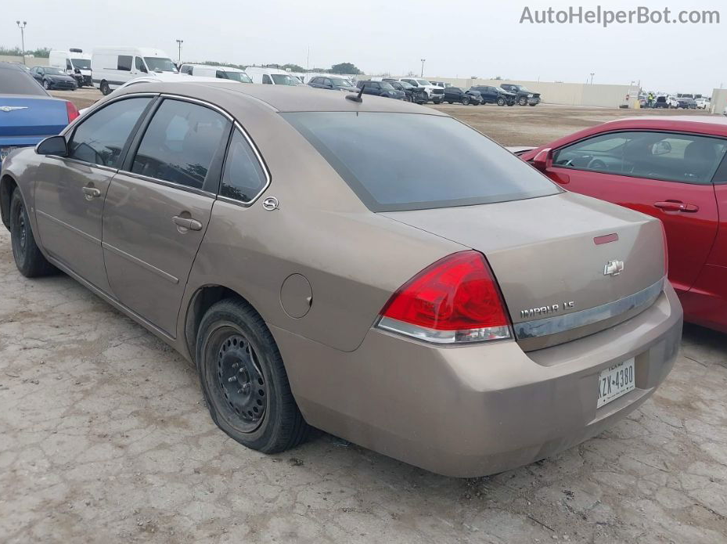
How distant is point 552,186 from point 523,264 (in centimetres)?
119

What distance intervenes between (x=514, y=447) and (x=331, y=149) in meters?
1.41

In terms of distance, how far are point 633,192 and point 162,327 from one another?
3.25 meters

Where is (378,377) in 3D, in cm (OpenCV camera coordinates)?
(5, 37, 233)

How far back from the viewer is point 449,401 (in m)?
2.20

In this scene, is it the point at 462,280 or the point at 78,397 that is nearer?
the point at 462,280

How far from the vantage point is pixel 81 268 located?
4.13 metres

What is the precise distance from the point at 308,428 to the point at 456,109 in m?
38.7

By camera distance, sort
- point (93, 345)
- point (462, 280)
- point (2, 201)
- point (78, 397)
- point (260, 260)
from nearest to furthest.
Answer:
point (462, 280)
point (260, 260)
point (78, 397)
point (93, 345)
point (2, 201)

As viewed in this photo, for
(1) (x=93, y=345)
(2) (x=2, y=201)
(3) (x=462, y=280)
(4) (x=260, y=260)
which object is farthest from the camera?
(2) (x=2, y=201)

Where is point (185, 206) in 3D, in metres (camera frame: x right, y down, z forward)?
(-0.83, -0.31, 3.11)

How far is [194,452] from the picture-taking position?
2.94 metres

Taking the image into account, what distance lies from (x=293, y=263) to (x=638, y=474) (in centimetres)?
183

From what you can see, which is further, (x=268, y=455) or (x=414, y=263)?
(x=268, y=455)

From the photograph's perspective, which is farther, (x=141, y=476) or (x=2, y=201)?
(x=2, y=201)

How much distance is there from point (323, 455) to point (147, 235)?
4.56ft

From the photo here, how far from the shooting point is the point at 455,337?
7.32ft

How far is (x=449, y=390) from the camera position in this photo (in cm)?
219

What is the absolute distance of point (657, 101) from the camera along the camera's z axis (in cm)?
6746

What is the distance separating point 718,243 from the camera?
4.19 m

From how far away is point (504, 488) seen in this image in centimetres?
284

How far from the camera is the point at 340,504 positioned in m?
2.66

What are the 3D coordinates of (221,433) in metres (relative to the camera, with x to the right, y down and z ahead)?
(-0.67, 0.75, 3.12)
